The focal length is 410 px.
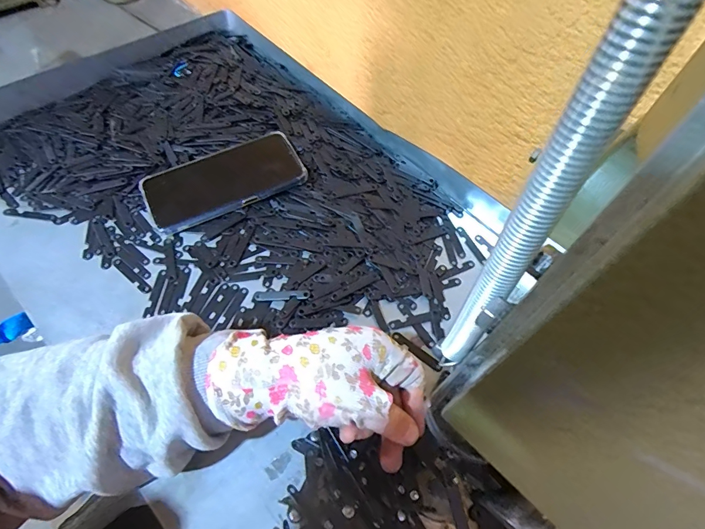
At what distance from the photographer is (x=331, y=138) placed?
491 millimetres

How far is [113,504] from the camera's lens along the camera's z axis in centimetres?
47.2

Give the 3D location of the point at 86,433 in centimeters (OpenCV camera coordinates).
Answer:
(-15.8, 10.0, 24.2)

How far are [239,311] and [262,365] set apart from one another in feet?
0.42

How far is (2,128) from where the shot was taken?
1.546 ft

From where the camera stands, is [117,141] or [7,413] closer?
[7,413]

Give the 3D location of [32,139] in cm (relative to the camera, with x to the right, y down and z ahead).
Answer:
(-36.4, -14.2, 46.5)

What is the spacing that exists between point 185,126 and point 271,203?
158 millimetres

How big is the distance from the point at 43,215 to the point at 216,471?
314mm

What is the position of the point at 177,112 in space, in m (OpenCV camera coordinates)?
(-0.212, -0.184, 0.495)

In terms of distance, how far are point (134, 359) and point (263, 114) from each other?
13.53 inches

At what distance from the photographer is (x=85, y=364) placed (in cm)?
26.0

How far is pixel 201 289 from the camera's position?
1.252ft

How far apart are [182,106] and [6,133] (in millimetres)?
196

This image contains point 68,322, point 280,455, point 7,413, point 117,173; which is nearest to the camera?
point 7,413

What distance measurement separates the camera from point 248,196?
42.7 centimetres

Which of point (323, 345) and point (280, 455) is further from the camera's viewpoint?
point (280, 455)

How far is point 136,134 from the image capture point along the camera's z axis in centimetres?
47.5

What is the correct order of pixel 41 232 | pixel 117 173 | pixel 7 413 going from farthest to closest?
1. pixel 117 173
2. pixel 41 232
3. pixel 7 413

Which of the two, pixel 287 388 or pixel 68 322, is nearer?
pixel 287 388

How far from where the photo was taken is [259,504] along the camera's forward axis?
29.6 centimetres

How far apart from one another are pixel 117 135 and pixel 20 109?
4.76 inches

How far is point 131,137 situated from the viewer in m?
0.47
